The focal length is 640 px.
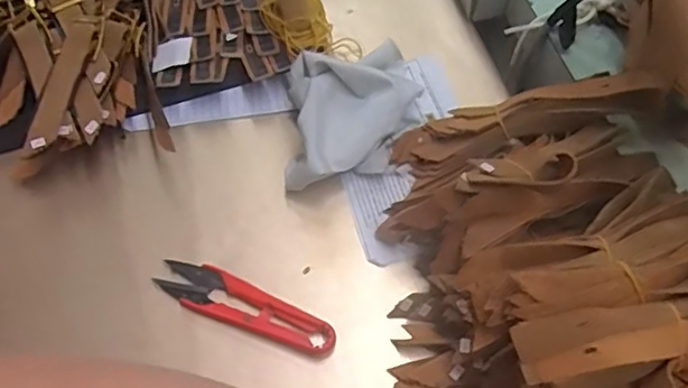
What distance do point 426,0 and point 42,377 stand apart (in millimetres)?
391

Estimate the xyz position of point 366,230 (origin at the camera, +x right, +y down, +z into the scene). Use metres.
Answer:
(0.015, 0.024, 0.422)

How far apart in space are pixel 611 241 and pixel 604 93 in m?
0.116

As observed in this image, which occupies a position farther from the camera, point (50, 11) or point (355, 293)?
point (50, 11)

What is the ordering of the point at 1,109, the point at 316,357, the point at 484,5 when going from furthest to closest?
1. the point at 484,5
2. the point at 1,109
3. the point at 316,357

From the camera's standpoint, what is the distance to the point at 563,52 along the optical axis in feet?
1.462

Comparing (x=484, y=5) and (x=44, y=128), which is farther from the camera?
(x=484, y=5)

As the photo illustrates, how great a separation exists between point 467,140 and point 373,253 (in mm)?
98

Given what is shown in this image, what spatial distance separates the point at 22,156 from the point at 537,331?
0.352 m

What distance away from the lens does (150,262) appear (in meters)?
0.406

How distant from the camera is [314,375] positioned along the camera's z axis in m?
0.379

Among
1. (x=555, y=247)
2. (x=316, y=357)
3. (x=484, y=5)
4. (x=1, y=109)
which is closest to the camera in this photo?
(x=555, y=247)

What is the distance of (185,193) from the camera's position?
0.428 metres

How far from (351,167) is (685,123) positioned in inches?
8.54

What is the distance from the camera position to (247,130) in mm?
461

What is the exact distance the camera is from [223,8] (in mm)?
464

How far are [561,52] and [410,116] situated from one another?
114 millimetres

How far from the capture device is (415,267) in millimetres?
409

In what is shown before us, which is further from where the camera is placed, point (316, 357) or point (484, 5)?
point (484, 5)

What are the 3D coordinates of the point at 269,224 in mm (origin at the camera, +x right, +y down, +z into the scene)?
(-50, 20, 423)

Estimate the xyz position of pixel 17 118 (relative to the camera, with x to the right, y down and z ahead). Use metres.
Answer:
(-0.223, -0.052, 0.434)

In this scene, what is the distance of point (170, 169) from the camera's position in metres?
0.437

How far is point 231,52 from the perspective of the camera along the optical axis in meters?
0.457
